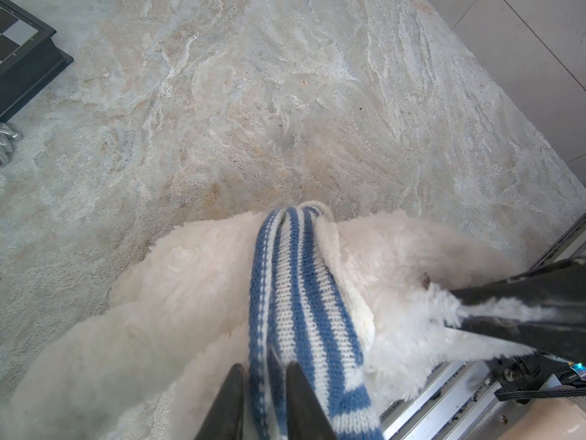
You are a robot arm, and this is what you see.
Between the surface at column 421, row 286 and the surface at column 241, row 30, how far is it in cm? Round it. 44 cm
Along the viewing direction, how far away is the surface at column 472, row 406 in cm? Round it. 31 cm
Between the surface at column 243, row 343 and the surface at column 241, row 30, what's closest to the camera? the surface at column 243, row 343
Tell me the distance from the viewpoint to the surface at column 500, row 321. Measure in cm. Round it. 11 cm
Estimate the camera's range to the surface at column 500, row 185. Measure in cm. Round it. 44 cm
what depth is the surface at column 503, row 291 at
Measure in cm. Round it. 11 cm
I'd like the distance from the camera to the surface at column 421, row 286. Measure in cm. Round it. 13 cm
